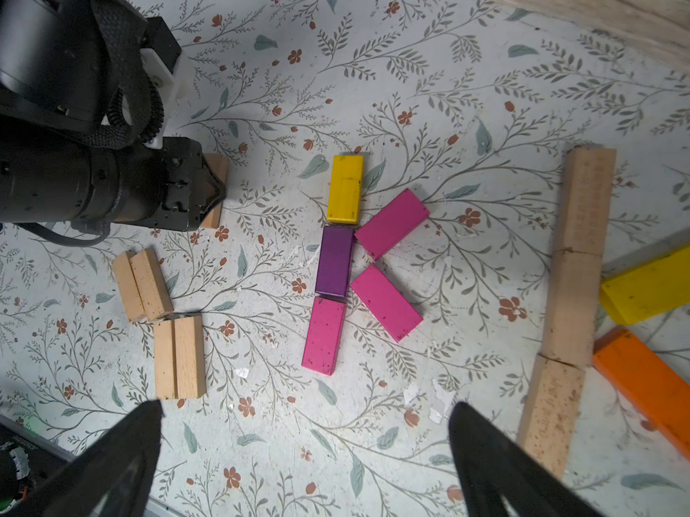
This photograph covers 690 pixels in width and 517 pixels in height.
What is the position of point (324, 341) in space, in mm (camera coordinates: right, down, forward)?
(-20, 69, 261)

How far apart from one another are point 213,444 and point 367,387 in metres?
0.168

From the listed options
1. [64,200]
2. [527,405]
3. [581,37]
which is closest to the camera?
[64,200]

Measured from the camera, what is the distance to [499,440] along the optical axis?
0.081 metres

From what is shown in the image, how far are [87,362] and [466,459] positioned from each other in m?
0.426

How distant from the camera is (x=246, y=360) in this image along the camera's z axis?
28.6 cm

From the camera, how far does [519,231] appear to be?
0.853ft

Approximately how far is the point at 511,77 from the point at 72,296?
0.543 metres

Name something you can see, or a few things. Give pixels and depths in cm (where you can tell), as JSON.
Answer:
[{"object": "magenta block", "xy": [323, 336], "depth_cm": 26.2}, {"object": "yellow bar", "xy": [668, 282]}, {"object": "yellow block", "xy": [345, 188], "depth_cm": 27.5}, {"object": "orange bar", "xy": [663, 402]}, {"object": "purple block", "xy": [334, 262], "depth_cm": 26.9}]

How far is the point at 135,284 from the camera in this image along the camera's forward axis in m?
0.305

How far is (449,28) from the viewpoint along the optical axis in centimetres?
29.0

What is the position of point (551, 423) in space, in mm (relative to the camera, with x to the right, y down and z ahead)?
(143, 108, 228)

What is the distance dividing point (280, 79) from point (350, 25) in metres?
0.090

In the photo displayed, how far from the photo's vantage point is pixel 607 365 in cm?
22.7

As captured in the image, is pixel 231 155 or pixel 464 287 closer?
pixel 464 287

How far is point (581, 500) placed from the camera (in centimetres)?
6.7

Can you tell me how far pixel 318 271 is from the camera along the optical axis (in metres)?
0.271

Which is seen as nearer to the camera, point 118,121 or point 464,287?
point 118,121
